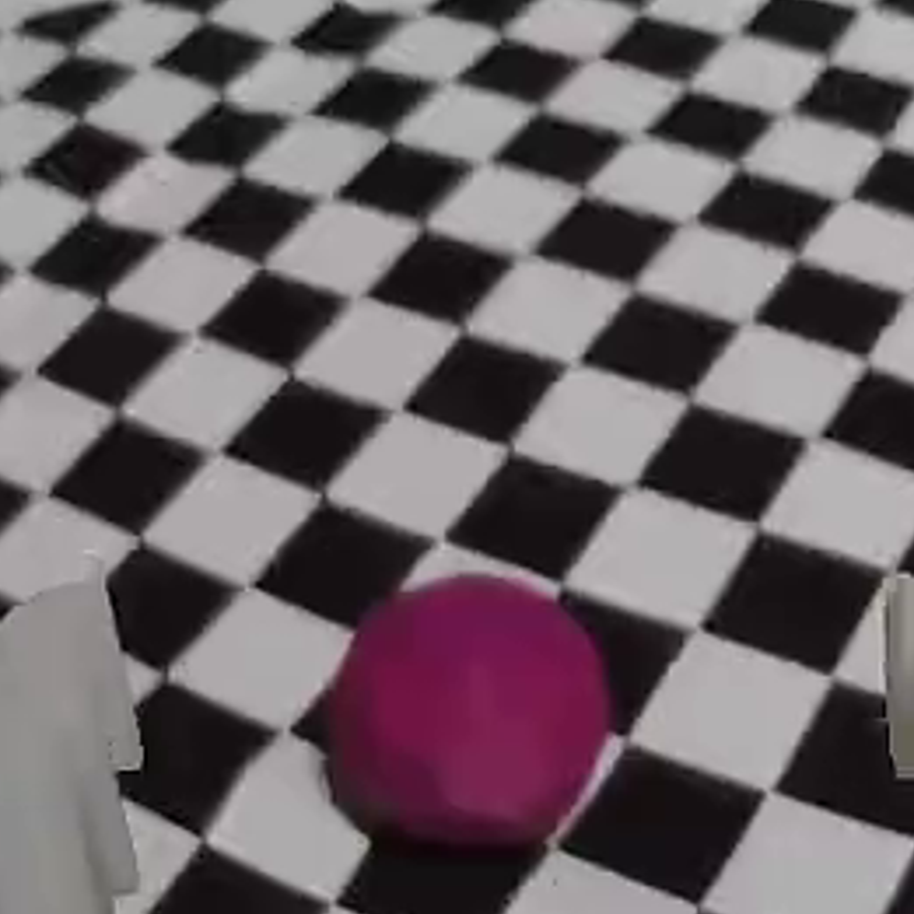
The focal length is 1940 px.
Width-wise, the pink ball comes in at 0.03 metres.
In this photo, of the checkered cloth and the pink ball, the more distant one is the checkered cloth.
